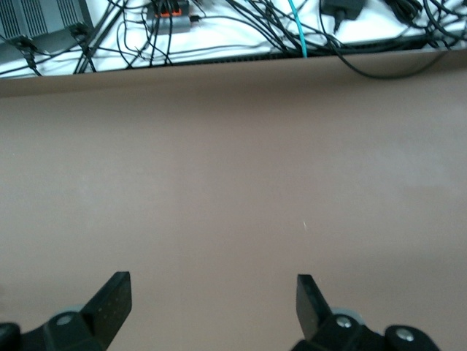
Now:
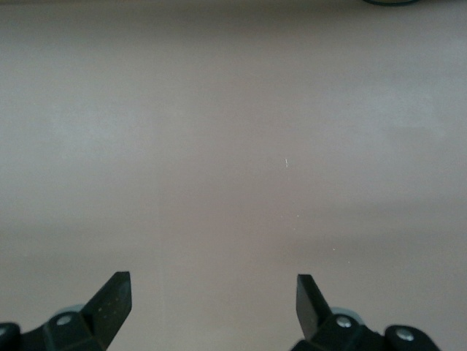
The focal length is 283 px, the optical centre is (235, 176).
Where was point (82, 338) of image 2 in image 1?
on the gripper
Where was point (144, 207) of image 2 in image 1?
[164, 274]
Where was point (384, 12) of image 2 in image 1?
[384, 84]
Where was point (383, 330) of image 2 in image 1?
on the gripper
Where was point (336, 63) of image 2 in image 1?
[345, 130]
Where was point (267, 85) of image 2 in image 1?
[281, 152]
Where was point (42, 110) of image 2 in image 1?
[73, 181]
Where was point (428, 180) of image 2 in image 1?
[451, 239]
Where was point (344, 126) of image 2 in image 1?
[358, 188]
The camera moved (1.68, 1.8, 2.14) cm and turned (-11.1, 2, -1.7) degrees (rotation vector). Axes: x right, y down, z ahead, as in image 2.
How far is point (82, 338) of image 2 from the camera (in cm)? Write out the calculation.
Match in image 1: it moves with the camera, so can't triangulate
Depth by eye ≈ 9.4 cm
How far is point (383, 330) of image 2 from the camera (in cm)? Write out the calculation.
Match in image 1: it moves with the camera, so can't triangulate
Depth by eye ≈ 58.2 cm
